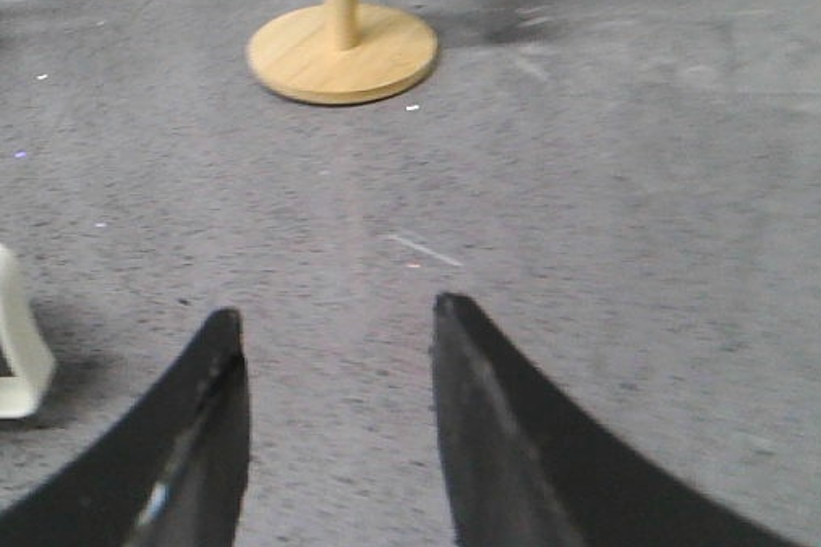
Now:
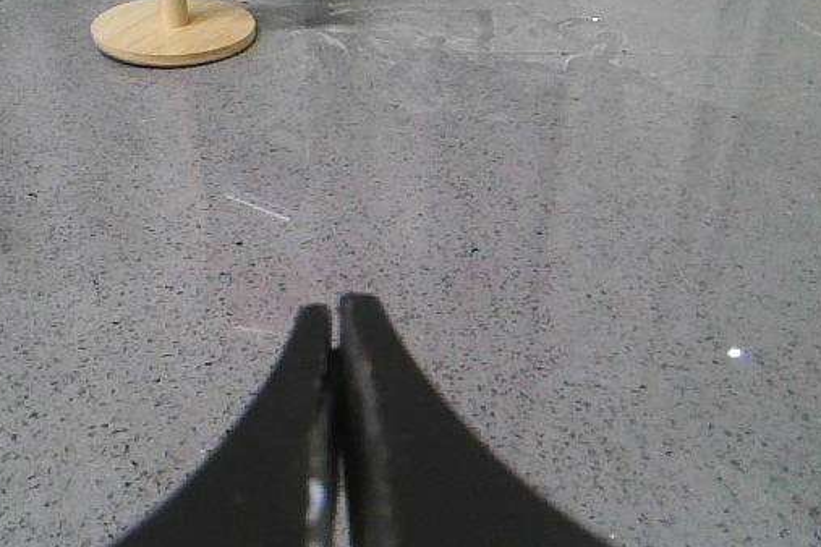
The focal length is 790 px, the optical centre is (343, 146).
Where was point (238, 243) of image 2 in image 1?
hidden
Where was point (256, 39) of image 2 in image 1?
[436, 65]
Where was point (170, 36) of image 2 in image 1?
[338, 63]
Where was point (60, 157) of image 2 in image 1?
[214, 243]
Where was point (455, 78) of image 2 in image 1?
[699, 134]
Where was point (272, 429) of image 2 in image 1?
on the gripper
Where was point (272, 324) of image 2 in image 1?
out of view
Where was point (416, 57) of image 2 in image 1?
[642, 97]
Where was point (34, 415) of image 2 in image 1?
out of view
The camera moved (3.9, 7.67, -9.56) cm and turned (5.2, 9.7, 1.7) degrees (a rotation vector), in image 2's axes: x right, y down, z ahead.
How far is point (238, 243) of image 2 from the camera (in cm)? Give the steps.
Match in image 1: hidden, so can't triangulate
Depth ≈ 37.8 cm
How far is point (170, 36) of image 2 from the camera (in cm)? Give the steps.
Match in image 1: (338, 63)
Lens distortion: small
With the camera's turn undone = (338, 63) rotated by (-5.2, -9.7, -1.7) degrees = (202, 137)
Shift in y = 137 - 36 = 101 px
Pixels from centre = 137 - 146 = -9 px
Depth = (focal length × move down - pixels from centre × move ahead) / shift = (790 × 7.67 - (-9) × (-9.56)) / 101 = (6059.3 - 86.04) / 101 = 5973.26 / 101 = 59.1 cm
